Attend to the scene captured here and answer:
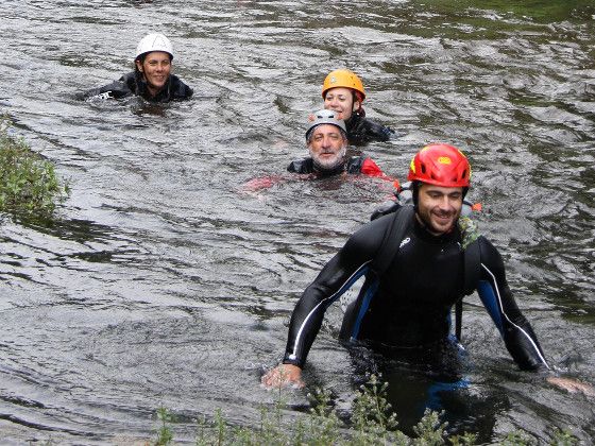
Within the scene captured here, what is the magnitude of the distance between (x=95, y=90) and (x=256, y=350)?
8.80 meters

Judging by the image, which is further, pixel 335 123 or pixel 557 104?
pixel 557 104

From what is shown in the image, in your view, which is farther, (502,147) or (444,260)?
(502,147)

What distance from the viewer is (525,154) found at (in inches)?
515

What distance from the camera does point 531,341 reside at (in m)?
6.91

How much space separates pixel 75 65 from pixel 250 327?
10901 millimetres

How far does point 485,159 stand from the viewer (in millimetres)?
12856

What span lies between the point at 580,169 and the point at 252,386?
6.71 meters

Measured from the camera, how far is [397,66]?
718 inches

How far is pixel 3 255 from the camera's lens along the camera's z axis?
8.85 meters

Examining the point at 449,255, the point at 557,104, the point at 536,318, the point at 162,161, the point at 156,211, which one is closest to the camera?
the point at 449,255

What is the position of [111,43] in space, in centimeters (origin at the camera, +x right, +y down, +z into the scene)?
(-347, -335, 1968)

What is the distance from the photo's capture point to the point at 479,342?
7931mm

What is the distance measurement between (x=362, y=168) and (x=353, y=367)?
489 cm

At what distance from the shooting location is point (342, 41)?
2017 centimetres

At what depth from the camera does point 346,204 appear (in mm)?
11234

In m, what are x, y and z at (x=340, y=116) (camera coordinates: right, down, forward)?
(0.54, -1.33, 13.25)

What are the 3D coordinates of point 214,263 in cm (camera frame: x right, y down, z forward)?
(-73, 36, 926)

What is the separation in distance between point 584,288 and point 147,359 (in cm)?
383

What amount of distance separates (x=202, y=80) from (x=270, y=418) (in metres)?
11.8

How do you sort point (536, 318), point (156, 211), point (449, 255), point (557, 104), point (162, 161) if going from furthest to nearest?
point (557, 104) → point (162, 161) → point (156, 211) → point (536, 318) → point (449, 255)

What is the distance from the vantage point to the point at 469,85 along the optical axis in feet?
55.1
